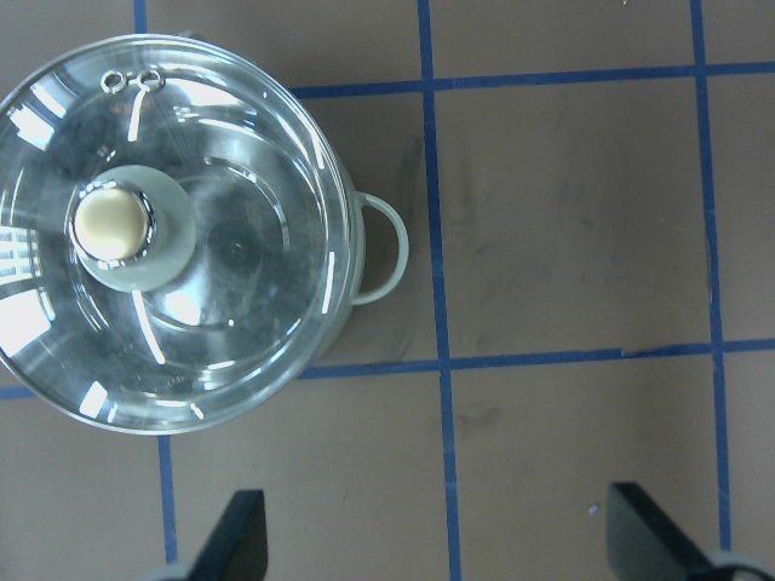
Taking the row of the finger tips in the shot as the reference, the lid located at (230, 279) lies above it.
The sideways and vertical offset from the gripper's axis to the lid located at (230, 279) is 13 cm to the left and 4 cm up.
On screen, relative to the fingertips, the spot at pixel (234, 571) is lower.
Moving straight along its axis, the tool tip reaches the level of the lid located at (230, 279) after 25 cm.
